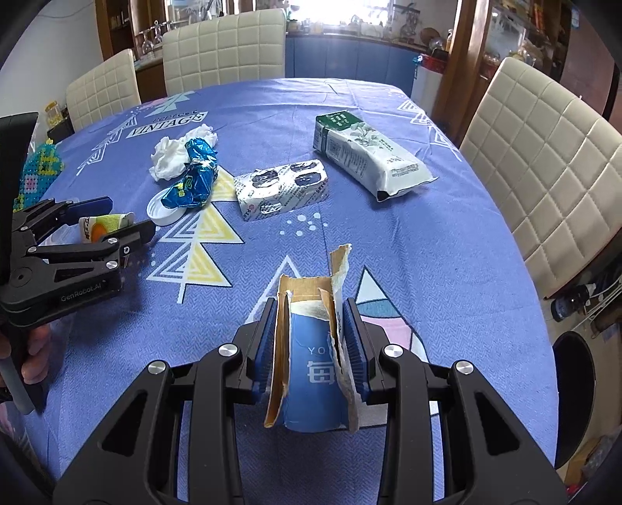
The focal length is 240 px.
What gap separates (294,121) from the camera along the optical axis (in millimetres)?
289

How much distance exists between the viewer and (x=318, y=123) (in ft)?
0.698

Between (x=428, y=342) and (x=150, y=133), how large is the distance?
0.456m

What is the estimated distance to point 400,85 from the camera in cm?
232.1

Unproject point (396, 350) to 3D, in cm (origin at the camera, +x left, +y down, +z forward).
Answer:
(-3.0, 3.5, 7.5)

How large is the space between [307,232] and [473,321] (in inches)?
5.50

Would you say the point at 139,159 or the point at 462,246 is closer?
the point at 462,246

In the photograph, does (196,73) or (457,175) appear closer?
(457,175)

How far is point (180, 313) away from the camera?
138mm

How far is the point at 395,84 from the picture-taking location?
2.323 meters

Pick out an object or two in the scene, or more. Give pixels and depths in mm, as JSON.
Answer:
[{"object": "torn blue paper cup", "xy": [311, 373], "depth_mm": 88}]

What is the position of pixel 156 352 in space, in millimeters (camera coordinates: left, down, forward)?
(98, 66, 120)

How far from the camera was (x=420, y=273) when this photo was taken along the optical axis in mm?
158

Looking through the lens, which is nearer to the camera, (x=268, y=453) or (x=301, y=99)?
(x=268, y=453)

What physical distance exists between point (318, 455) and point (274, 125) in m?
0.336

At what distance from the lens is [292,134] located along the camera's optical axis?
0.268 metres

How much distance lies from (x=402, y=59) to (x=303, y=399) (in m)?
3.224

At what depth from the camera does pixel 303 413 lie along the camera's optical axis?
3.07 inches
